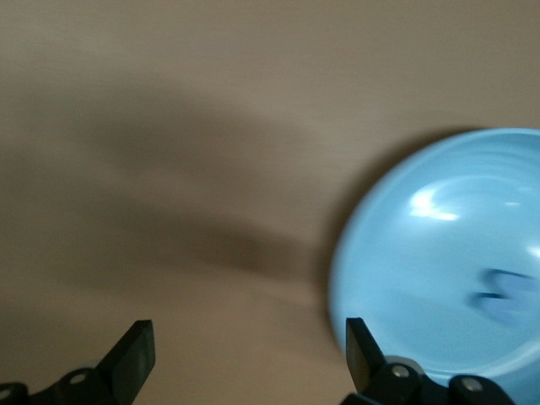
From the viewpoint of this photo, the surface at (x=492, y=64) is 203 mm away.
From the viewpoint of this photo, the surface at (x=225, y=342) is 235 mm away.
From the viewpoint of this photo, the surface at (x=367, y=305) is 223 mm away.
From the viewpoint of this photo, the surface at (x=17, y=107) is 201 mm away.
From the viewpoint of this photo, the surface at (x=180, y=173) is 212 mm away.
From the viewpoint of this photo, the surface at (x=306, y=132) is 208 mm away.
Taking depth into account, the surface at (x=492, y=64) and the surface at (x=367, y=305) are 175 mm apart.
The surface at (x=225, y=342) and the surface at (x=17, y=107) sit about 206 mm from each other.
